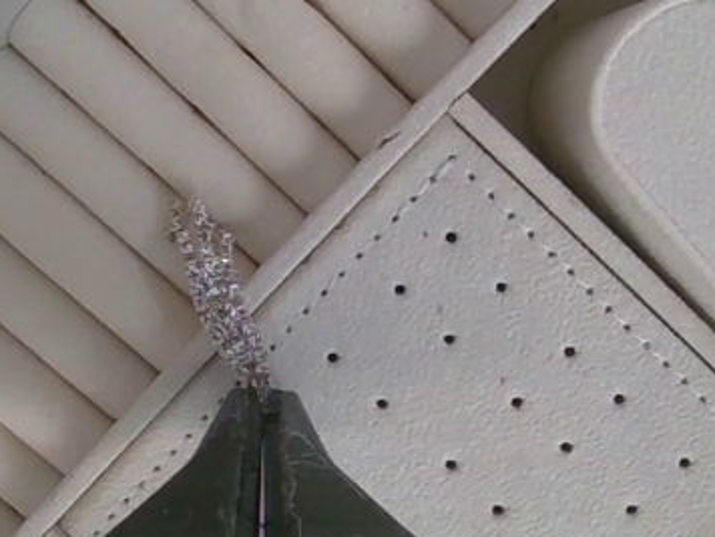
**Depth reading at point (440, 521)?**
Point (440, 521) sits about 15.5 cm away.

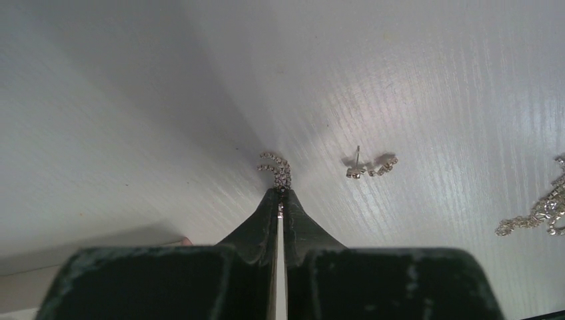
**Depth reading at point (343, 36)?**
Point (343, 36) sits about 10.6 cm away.

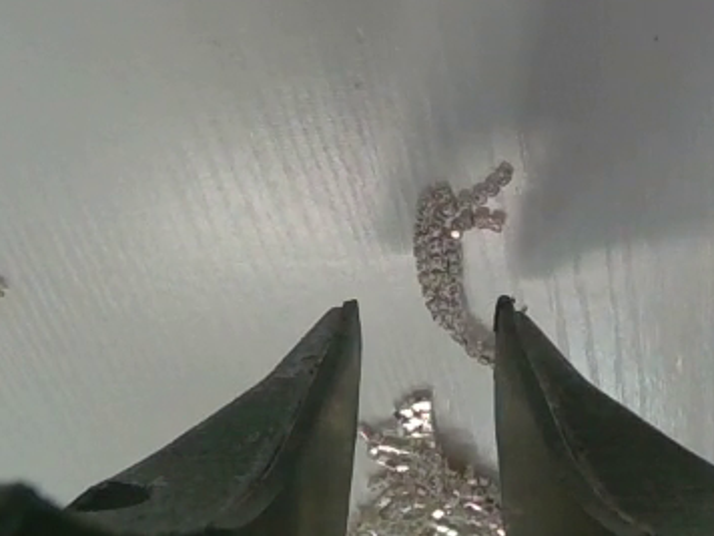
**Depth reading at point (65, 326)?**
Point (65, 326) sits about 19.5 cm away.

